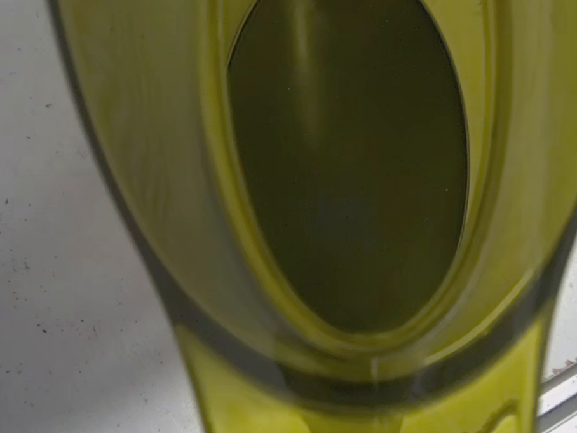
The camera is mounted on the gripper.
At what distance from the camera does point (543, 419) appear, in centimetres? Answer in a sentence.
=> Point (543, 419) has a depth from the camera of 19.8 cm.
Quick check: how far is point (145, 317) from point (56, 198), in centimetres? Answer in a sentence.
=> The estimated distance from point (56, 198) to point (145, 317) is 5.9 cm.
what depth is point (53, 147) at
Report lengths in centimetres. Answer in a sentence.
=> Looking through the camera, point (53, 147) is about 19.2 cm away.
